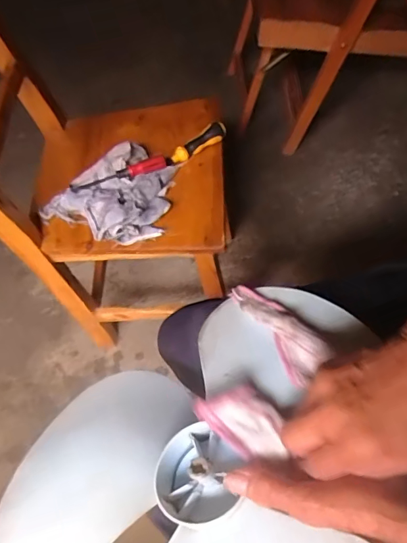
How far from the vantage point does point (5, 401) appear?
989mm

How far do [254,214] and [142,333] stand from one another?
1.436 ft

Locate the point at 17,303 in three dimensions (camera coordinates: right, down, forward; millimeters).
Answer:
(-461, 91, 1155)

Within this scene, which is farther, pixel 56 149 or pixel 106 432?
pixel 56 149

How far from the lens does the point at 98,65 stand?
179.1cm

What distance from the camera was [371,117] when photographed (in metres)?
1.374

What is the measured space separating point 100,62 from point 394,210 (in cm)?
126.2

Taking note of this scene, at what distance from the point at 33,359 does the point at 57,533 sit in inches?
30.18

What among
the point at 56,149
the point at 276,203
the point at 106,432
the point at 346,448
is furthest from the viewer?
the point at 276,203

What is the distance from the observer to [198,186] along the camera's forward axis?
0.746m

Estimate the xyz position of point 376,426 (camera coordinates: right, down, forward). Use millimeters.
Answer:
(108, 96, 242)

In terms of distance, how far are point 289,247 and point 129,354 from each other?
0.488m

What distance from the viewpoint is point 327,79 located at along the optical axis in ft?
3.605

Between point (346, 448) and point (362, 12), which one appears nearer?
point (346, 448)

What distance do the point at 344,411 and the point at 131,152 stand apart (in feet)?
2.026

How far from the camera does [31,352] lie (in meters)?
1.057

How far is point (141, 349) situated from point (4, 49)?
615 millimetres

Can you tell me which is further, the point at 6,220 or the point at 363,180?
the point at 363,180

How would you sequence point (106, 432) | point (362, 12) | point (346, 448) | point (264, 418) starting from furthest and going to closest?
point (362, 12)
point (106, 432)
point (264, 418)
point (346, 448)

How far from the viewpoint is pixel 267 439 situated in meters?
0.313

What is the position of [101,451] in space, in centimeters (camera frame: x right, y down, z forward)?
(-8.8, 16.1, 37.4)

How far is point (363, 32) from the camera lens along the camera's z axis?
0.992 meters

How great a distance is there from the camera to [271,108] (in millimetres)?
1288
